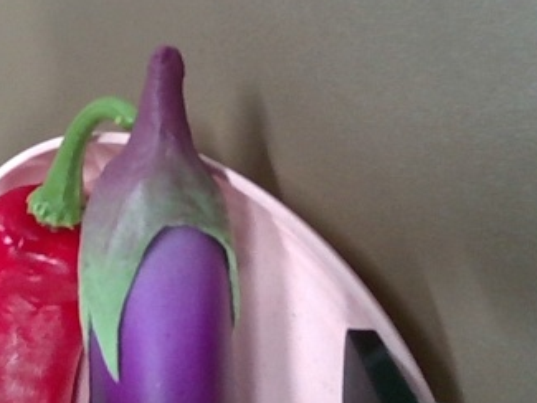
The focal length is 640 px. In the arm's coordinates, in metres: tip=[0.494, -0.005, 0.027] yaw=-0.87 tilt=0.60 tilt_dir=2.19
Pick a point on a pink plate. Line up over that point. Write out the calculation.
Pink plate: at (299, 289)
Going straight down, the gripper lands at: (156, 364)
Gap right in the picture ≈ 0.026 m
Gap up in the picture ≈ 0.016 m
Picture right, in the arm's axes = (cos(yaw), sin(yaw)) = (cos(-0.87), sin(-0.87)) = (0.645, -0.764)
Picture up, in the arm's axes = (-sin(yaw), cos(yaw)) = (0.764, 0.645)
Move = gap right × picture right + gap up × picture up = 0.026 × (0.645, -0.764) + 0.016 × (0.764, 0.645) = (0.029, -0.010) m
Goal = tip + move = (0.494, -0.005) + (0.029, -0.010) = (0.523, -0.015) m
Length of the move = √(0.029² + (-0.010)²) = 0.031 m
Lined up to begin with (within 0.02 m)? 0.031 ≥ 0.02, so no
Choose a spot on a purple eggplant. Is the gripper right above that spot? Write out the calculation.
Purple eggplant: at (156, 271)
Going straight down, the gripper lands at: (156, 364)
Gap right in the picture ≈ 0.017 m
Gap up in the picture ≈ 0.031 m
Picture right, in the arm's axes = (cos(yaw), sin(yaw)) = (cos(-0.87), sin(-0.87)) = (0.645, -0.764)
Picture up, in the arm's axes = (-sin(yaw), cos(yaw)) = (0.764, 0.645)
Move = gap right × picture right + gap up × picture up = 0.017 × (0.645, -0.764) + 0.031 × (0.764, 0.645) = (0.035, 0.007) m
Goal = tip + move = (0.494, -0.005) + (0.035, 0.007) = (0.529, 0.002) m
Length of the move = √(0.035² + 0.007²) = 0.036 m
Lined up (within 0.02 m)? 0.036 ≥ 0.02, so no
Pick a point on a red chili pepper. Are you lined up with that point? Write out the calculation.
Red chili pepper: at (20, 304)
Going straight down, the gripper lands at: (156, 364)
Gap right in the picture ≈ -0.050 m
Gap up in the picture ≈ 0.007 m
Picture right, in the arm's axes = (cos(yaw), sin(yaw)) = (cos(-0.87), sin(-0.87)) = (0.645, -0.764)
Picture up, in the arm's axes = (-sin(yaw), cos(yaw)) = (0.764, 0.645)
Move = gap right × picture right + gap up × picture up = -0.050 × (0.645, -0.764) + 0.007 × (0.764, 0.645) = (-0.027, 0.043) m
Goal = tip + move = (0.494, -0.005) + (-0.027, 0.043) = (0.467, 0.038) m
Length of the move = √((-0.027)² + 0.043²) = 0.051 m
Lined up (within 0.02 m)? 0.051 ≥ 0.02, so no
